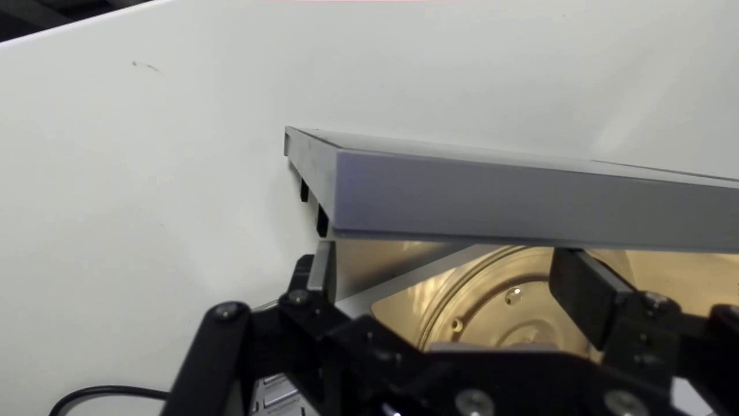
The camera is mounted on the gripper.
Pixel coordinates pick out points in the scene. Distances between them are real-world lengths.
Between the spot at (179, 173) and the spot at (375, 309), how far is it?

~8.3in

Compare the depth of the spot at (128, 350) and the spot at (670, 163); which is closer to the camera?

the spot at (128, 350)

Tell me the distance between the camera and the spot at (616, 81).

~16.9in

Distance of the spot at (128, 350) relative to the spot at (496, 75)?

~17.1in

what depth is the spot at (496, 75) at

~15.5in

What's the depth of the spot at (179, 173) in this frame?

~13.3in

